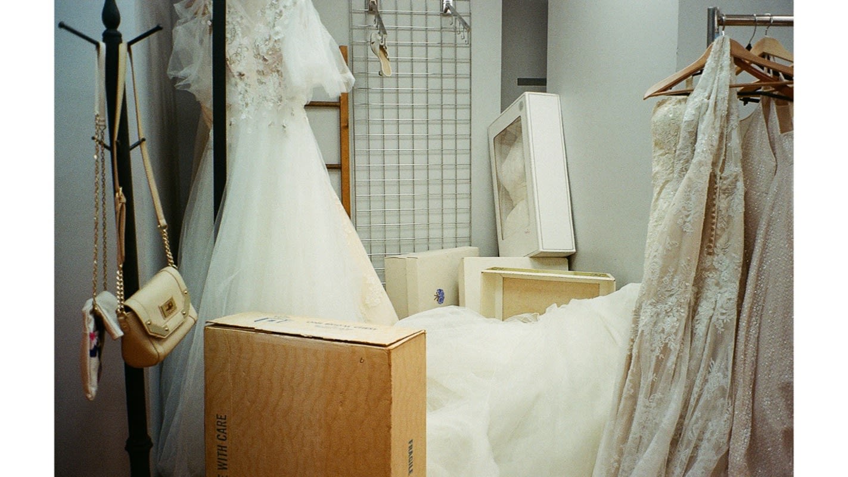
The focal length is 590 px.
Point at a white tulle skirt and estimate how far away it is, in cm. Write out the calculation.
Pixel: (264, 260)
Opposite edges: (176, 474), (305, 114)
Span in pixels = √((305 − 176)² + (474 − 114)²) = 382 px
Physical span ≈ 137.5 cm
Depth = focal length × physical span / span in pixels = 590 × 137.5 / 382 = 212.4 cm
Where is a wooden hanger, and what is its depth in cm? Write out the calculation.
Pixel: (743, 64)
Opposite edges: (648, 89), (794, 69)
Span in pixels = √((794 − 648)² + (89 − 69)²) = 147 px
Physical span ≈ 36.9 cm
Depth = focal length × physical span / span in pixels = 590 × 36.9 / 147 = 148.1 cm
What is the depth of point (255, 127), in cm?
225.8
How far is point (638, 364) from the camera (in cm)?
149.8
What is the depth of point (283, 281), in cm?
205.8
